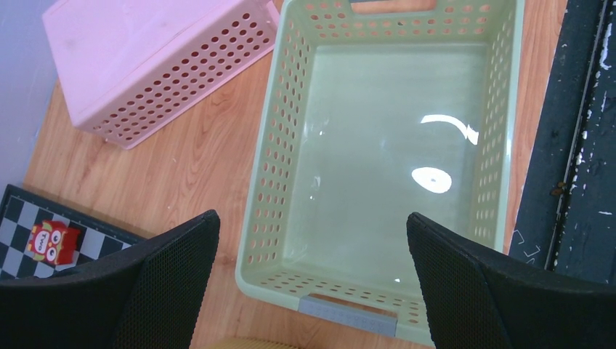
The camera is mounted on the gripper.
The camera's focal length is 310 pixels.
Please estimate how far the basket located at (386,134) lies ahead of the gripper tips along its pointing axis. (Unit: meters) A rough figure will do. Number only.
0.17
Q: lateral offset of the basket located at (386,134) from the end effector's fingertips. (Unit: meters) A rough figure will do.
right 0.08
